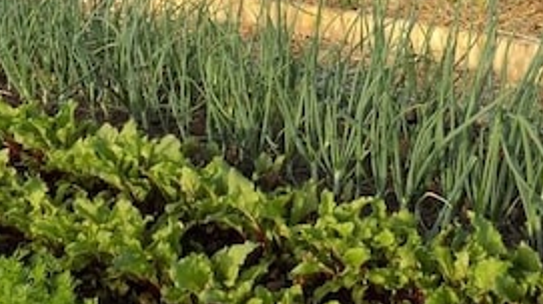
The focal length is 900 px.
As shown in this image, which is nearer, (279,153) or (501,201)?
(501,201)

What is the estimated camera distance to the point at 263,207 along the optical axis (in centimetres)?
242

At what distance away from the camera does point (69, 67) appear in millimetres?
3545

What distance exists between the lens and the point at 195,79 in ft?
11.0

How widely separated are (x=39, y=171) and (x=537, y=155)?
1655mm

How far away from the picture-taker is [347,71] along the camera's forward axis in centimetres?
311

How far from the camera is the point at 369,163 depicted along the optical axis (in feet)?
9.64

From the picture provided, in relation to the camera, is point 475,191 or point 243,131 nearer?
point 475,191

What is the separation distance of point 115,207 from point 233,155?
2.00ft

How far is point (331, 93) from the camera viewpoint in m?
2.89

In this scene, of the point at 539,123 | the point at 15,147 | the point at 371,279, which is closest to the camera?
the point at 371,279

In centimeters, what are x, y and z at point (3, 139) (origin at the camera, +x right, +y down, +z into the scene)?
(-92, -5, 317)

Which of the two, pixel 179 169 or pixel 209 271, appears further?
pixel 179 169

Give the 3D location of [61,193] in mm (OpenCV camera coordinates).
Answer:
(-626, 122, 2737)

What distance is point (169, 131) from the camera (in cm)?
335

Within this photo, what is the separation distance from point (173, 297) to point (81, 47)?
1.41 meters

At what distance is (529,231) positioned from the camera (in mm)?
2382

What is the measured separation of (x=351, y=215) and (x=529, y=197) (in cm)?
47

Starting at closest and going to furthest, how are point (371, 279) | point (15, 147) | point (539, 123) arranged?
point (371, 279)
point (539, 123)
point (15, 147)

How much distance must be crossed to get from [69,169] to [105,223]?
0.45 metres

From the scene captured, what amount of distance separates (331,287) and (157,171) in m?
0.68

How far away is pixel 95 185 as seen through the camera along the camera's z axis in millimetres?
2986

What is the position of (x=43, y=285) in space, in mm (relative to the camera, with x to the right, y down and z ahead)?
(-615, 360, 2485)
